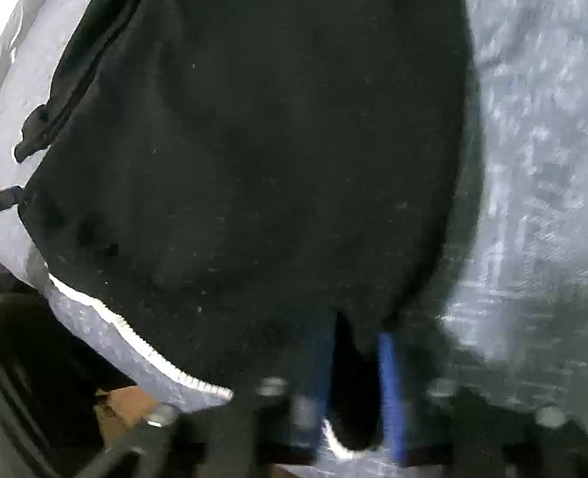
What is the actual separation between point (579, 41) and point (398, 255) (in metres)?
0.138

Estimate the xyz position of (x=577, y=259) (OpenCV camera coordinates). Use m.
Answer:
(0.104, 0.009, 0.104)

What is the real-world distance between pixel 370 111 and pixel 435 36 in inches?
2.01

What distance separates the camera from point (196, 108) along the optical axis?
19.9cm

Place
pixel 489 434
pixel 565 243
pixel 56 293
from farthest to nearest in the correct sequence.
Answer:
pixel 56 293
pixel 565 243
pixel 489 434

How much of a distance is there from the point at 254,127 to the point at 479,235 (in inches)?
4.60

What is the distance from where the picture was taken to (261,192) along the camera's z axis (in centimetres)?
16.2

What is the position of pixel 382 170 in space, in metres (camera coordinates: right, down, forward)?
(0.034, -0.027, 0.136)

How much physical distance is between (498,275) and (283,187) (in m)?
0.097

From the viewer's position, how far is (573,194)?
0.107 metres

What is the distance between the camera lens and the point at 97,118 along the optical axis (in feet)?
0.849

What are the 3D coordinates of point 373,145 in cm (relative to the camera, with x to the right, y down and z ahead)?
(3.2, -3.8, 14.0)

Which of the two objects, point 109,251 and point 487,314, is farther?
point 109,251

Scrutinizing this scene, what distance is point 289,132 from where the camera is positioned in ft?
0.530

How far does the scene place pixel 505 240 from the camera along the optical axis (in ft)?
0.396

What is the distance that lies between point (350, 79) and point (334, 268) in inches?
3.33

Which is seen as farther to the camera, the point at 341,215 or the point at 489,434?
the point at 341,215

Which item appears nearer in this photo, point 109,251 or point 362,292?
point 362,292

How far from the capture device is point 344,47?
6.06 inches

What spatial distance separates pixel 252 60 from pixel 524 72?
142 mm

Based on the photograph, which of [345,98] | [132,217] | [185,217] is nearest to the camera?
[345,98]

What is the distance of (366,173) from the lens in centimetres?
13.9

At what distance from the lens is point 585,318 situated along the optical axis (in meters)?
0.098
